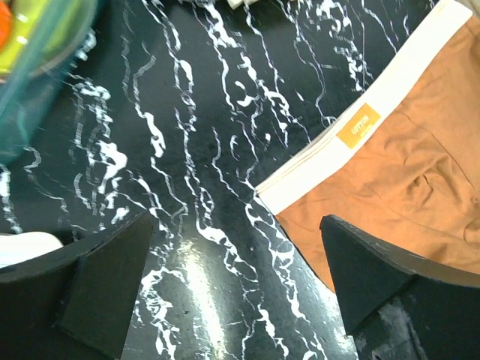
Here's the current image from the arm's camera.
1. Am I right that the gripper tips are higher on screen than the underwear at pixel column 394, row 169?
no
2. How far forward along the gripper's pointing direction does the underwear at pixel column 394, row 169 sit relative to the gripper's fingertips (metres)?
about 0.131 metres
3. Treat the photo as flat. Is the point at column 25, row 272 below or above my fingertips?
below
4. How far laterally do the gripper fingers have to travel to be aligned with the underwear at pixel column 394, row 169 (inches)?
6.5 inches to the right
